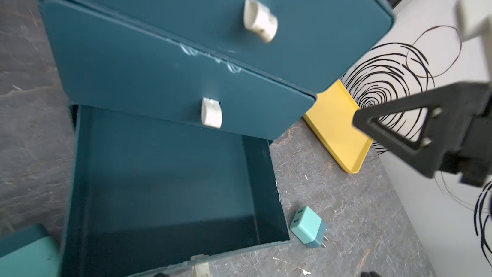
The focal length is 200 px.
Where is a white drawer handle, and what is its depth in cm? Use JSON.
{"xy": [261, 22], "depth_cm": 10.4}
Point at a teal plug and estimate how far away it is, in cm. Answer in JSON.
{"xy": [307, 224], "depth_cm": 29.2}
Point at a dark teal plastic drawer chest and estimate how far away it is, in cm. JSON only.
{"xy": [175, 195], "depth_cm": 22.9}
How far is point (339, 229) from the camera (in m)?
0.365
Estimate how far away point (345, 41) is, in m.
0.142
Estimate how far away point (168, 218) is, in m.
0.217
